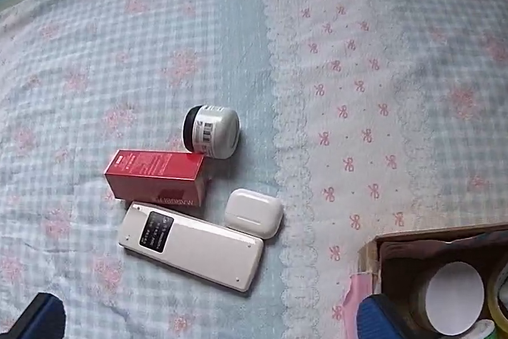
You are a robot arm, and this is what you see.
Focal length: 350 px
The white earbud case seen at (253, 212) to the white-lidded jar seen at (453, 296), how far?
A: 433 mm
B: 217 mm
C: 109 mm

B

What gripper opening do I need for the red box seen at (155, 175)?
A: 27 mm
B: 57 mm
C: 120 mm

B

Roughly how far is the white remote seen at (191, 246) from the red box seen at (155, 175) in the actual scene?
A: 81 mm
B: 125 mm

A

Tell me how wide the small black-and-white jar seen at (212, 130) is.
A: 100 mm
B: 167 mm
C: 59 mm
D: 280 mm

C

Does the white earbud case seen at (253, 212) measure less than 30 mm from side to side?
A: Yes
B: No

B

